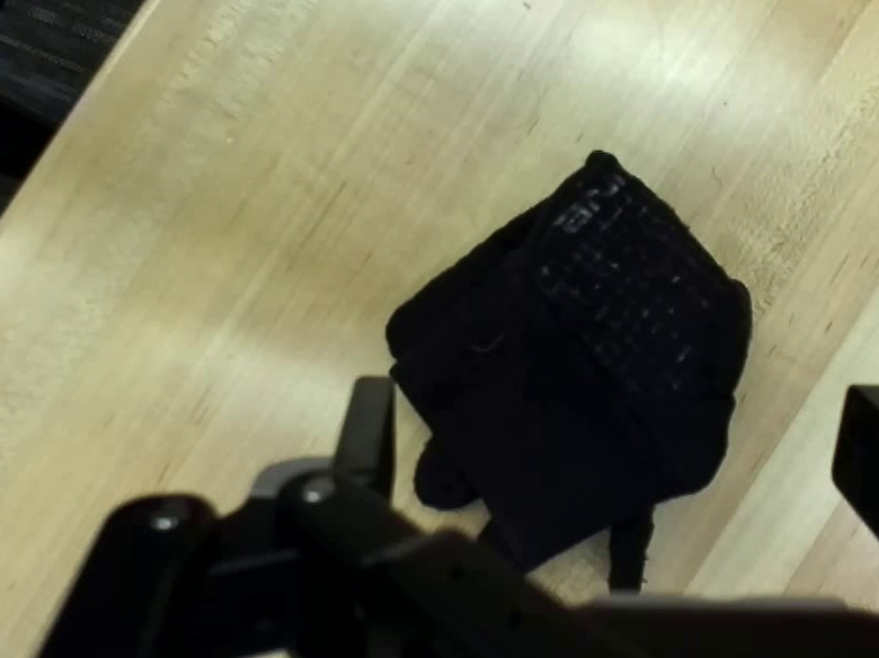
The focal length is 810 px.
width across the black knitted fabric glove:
4.0 inches.
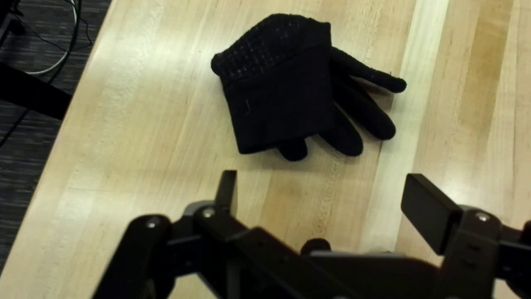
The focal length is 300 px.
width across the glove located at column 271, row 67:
3.2 inches.
